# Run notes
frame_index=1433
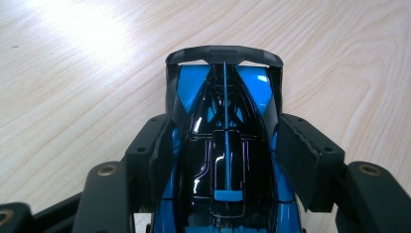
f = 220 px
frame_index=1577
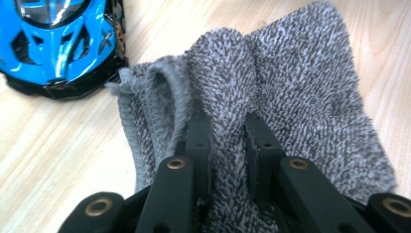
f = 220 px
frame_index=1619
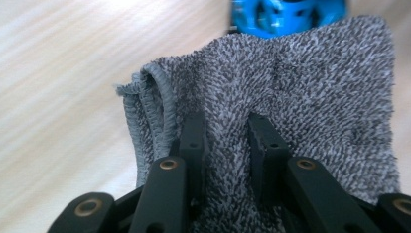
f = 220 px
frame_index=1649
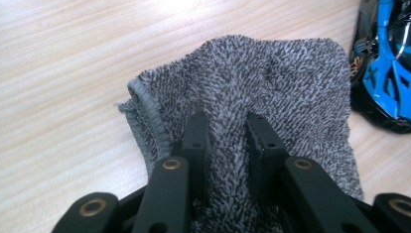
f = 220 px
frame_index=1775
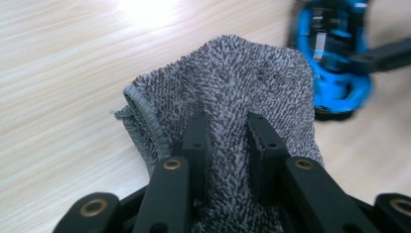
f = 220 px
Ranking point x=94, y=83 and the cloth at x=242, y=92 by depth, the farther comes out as point x=94, y=83.
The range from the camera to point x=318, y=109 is 16 cm.
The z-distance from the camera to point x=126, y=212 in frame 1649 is 6 cm.
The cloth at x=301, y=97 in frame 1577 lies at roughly 11 cm from the camera.
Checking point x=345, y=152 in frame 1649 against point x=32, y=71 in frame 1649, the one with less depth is point x=345, y=152 in frame 1649.
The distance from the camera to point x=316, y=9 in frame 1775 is 18 cm.
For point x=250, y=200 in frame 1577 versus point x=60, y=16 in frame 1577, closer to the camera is point x=250, y=200 in frame 1577.
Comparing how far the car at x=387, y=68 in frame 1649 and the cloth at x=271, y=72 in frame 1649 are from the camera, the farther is the car.
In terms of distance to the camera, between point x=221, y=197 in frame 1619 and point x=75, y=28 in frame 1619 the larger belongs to point x=75, y=28 in frame 1619.
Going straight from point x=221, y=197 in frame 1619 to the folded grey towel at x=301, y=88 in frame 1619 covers 6 cm.
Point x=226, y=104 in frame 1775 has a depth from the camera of 8 cm.
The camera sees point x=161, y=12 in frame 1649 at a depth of 18 cm.
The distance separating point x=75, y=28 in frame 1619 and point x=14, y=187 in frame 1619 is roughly 11 cm.
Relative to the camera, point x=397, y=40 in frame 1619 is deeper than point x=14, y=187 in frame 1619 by 3 cm.
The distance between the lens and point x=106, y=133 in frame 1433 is 14 cm.
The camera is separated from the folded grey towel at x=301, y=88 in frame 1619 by 10 cm.
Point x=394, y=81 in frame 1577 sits 15 cm from the camera.
